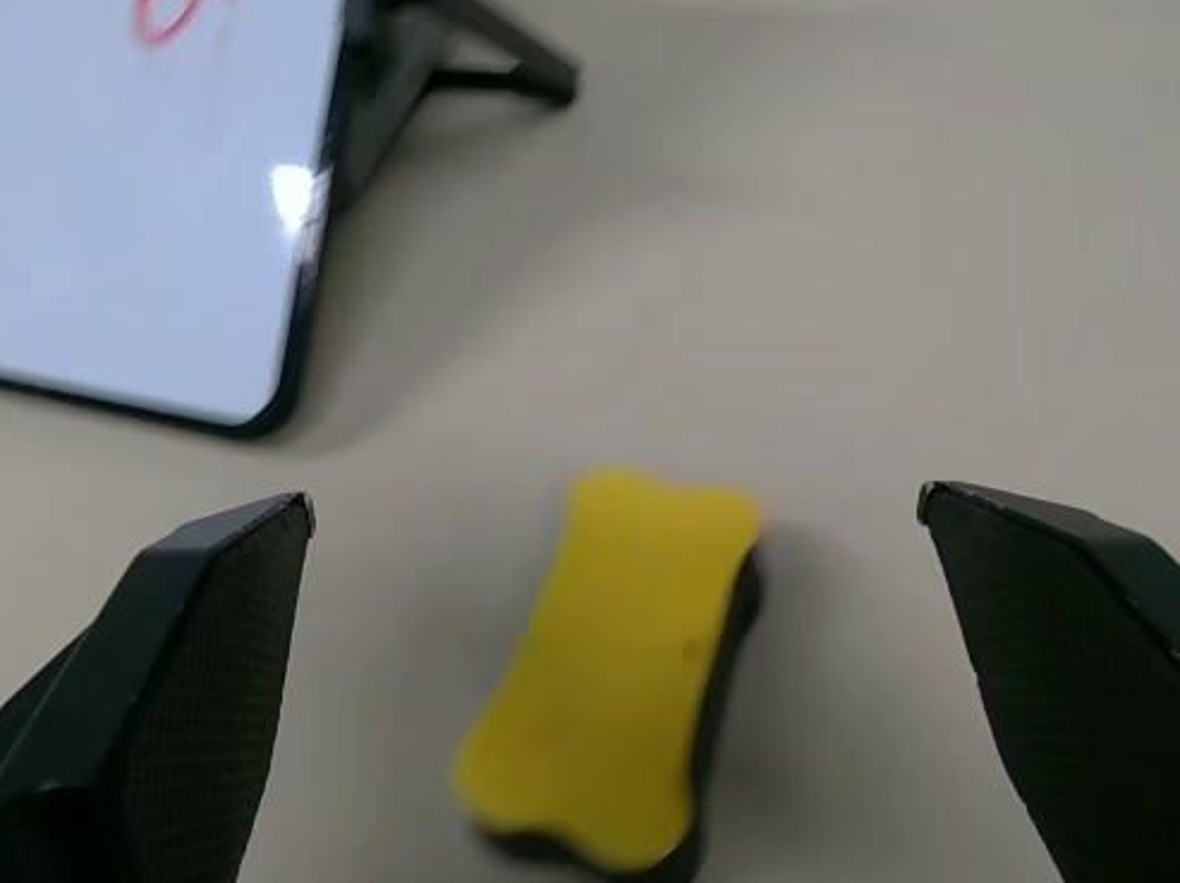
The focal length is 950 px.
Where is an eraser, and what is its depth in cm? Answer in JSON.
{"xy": [616, 683], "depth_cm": 14.8}
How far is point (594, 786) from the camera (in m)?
0.140
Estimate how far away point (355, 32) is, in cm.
20.4
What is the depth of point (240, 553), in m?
0.082
